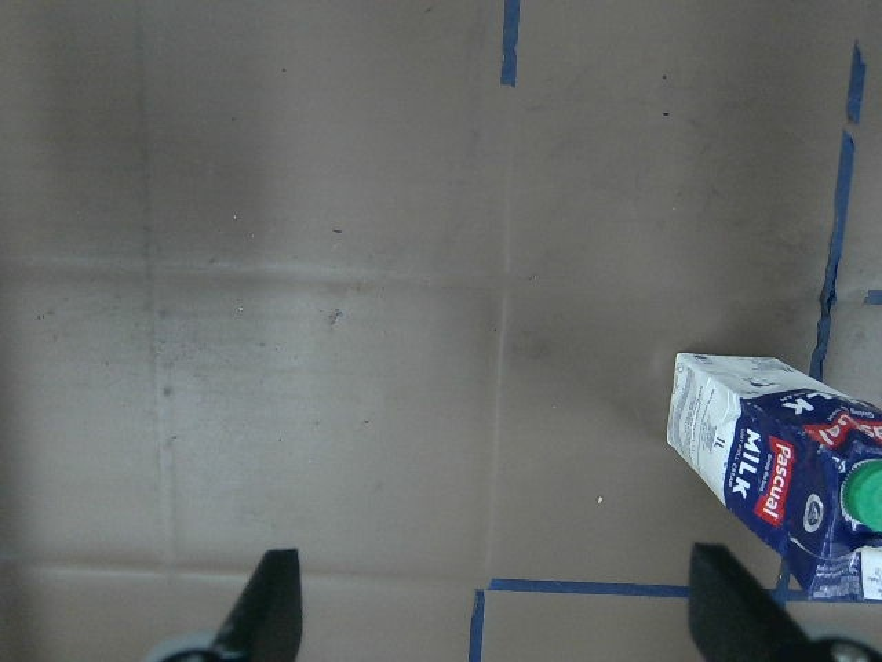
**Is the green cap left or right of the gripper, and by how much? Use a full sentence.**
The left/right displacement of the green cap relative to the tool tip is 17.3 cm to the right.

